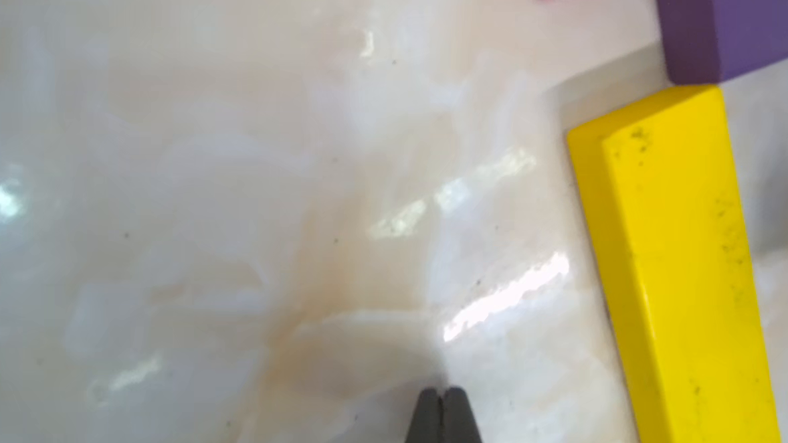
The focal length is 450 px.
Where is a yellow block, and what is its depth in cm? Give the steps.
Position in the image: (653, 164)
Endpoints: (612, 323), (755, 289)
Size in pixels = √((755 - 612)² + (323 - 289)²) = 147 px
True size ≈ 3.2 cm
Depth = focal length × true size / size in pixels = 450 × 3.2 / 147 = 9.8 cm
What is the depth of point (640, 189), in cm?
8.9
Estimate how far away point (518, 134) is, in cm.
9.6
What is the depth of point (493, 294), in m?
0.099
